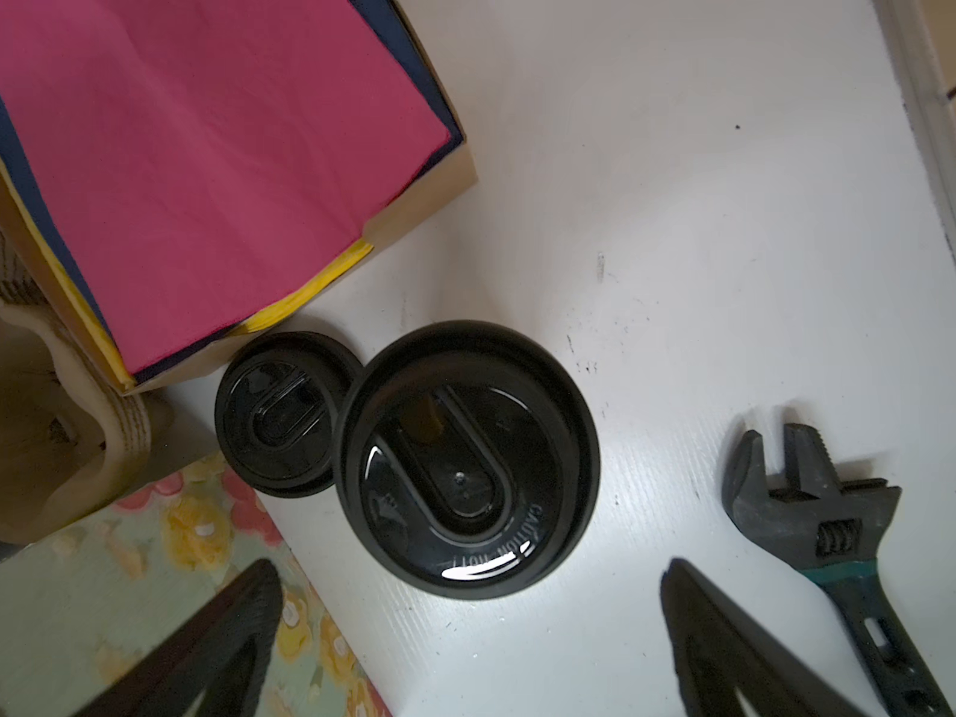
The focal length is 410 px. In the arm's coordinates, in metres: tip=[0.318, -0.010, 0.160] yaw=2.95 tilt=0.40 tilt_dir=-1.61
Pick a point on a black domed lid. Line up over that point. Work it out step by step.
Black domed lid: pixel (285, 382)
Where the gripper would land: (474, 524)
Gap right in the image ≈ -0.110 m
Gap up in the image ≈ 0.027 m
Image right, in the arm's axes = (cos(yaw), sin(yaw)) = (cos(2.95), sin(2.95)) = (-0.982, 0.190)
Image up, in the arm's axes = (-sin(yaw), cos(yaw)) = (-0.190, -0.982)
Move = gap right * image right + gap up * image up = -0.110 * (-0.982, 0.190) + 0.027 * (-0.190, -0.982) = (0.103, -0.047) m
New position = tip + move = (0.318, -0.010) + (0.103, -0.047) = (0.421, -0.057) m
Distance to move = sqrt(0.103^2 + (-0.047)^2) = 0.113 m
Lined up to begin with (within 0.02 m)? 0.113 >= 0.02, so no
